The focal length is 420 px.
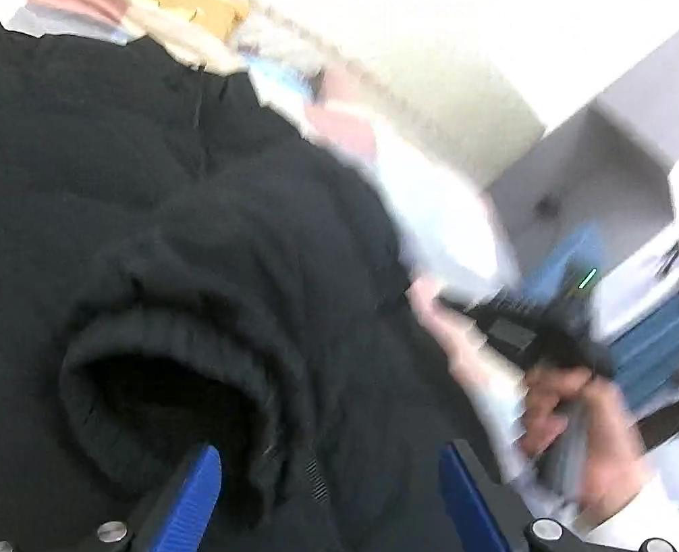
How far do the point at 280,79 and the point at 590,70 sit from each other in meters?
1.24

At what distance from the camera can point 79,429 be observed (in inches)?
5.70

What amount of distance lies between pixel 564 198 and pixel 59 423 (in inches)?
74.96

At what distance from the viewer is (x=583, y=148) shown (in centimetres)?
145.6

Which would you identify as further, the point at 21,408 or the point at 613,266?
the point at 613,266

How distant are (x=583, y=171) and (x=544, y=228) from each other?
1.050 feet

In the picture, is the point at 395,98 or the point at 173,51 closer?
the point at 173,51

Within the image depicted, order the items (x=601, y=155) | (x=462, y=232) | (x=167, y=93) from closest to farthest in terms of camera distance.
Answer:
(x=167, y=93)
(x=462, y=232)
(x=601, y=155)

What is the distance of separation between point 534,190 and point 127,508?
1.77m

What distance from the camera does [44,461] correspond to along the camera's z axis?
0.406 ft

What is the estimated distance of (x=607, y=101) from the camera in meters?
1.25

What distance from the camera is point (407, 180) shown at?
0.95 meters

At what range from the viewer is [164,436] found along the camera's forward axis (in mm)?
172

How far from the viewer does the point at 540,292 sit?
1282 millimetres

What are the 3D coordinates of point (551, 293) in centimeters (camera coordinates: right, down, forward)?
(71.3, 3.9, 127.1)

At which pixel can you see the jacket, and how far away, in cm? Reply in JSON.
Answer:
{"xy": [67, 218], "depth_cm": 22.8}

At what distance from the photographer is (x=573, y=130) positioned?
1.38 metres

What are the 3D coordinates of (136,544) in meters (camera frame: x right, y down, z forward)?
(-0.041, 0.052, 0.062)
